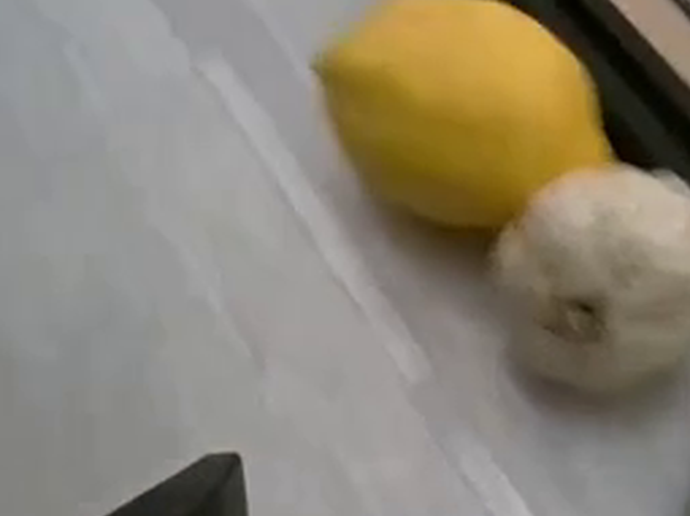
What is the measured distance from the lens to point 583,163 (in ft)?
0.656

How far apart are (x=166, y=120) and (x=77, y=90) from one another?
0.035 metres

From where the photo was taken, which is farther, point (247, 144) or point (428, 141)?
point (247, 144)

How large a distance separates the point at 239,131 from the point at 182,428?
0.307ft

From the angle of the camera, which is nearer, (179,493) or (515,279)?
(179,493)

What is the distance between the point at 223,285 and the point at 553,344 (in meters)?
0.094

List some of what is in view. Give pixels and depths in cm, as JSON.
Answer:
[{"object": "whitish knobbly garlic bulb", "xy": [612, 279], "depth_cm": 17.9}, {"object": "yellow oval lemon", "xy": [464, 104], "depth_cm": 20.3}]

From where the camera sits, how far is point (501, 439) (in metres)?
0.206

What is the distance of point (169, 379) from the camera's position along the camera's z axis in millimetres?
229

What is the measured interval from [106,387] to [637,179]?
142 millimetres

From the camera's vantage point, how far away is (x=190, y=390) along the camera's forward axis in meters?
0.226

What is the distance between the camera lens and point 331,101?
223 millimetres

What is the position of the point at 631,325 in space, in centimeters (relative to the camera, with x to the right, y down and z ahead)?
(6.1, 1.4, 18.1)

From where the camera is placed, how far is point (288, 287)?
0.237 m

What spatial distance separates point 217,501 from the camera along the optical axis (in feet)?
0.297

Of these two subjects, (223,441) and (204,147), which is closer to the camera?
(223,441)

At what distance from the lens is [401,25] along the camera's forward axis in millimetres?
214

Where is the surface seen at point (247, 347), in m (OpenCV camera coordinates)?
(-0.025, 0.024, 0.230)
